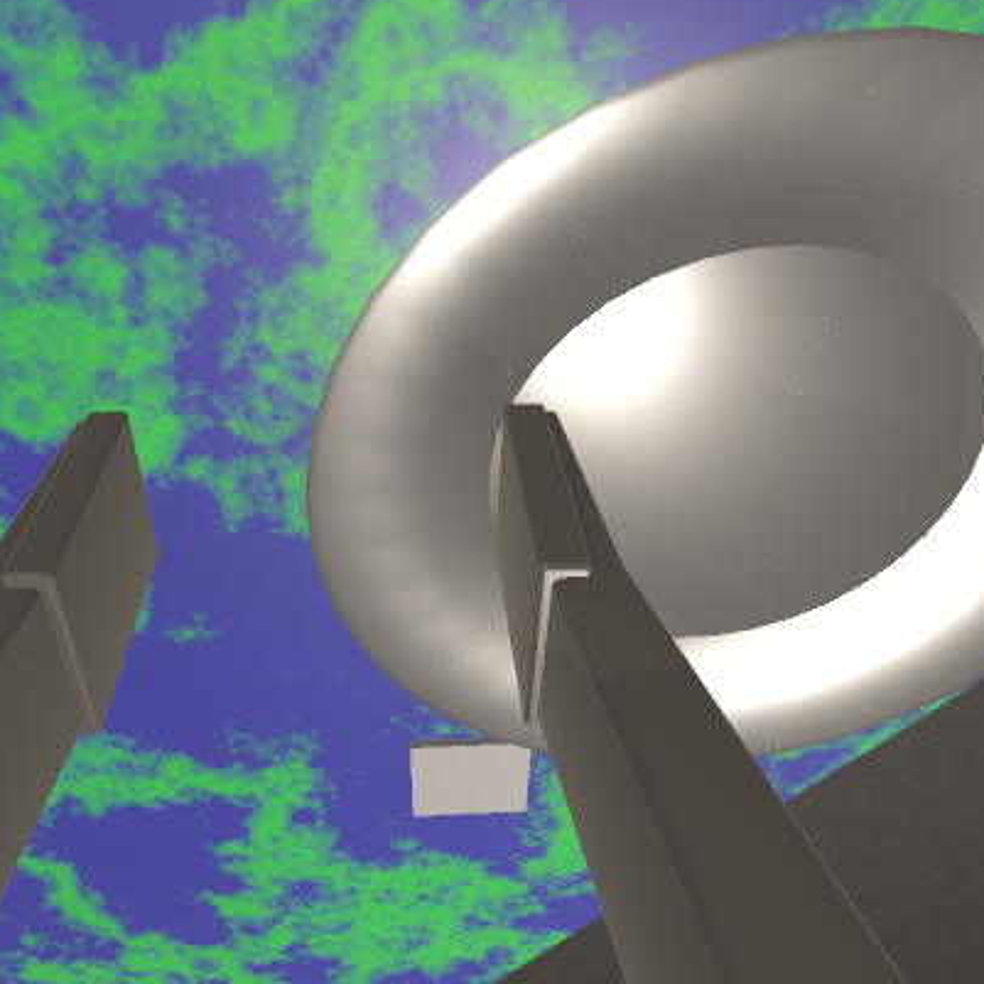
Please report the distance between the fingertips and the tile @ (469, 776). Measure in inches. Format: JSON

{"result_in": 10.6}

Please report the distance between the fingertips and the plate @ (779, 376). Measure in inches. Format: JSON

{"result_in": 6.7}

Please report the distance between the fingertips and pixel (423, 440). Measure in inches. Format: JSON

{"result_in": 4.9}

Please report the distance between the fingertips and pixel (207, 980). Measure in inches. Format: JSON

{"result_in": 17.6}

